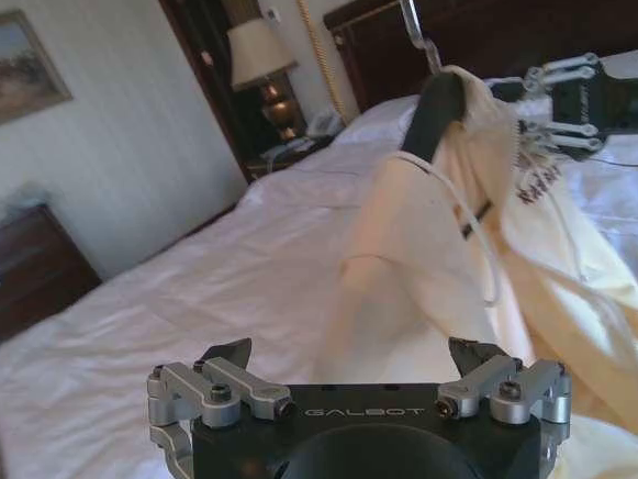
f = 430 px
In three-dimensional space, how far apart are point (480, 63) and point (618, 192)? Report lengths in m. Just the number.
1.28
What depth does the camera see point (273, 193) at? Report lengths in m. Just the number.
1.83
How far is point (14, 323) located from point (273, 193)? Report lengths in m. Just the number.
1.99
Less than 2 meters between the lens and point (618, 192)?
yes
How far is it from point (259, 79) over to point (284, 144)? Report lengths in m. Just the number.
0.42
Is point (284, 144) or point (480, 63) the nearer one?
point (480, 63)
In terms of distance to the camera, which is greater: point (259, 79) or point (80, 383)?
point (259, 79)
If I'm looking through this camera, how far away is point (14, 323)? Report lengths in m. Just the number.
2.65
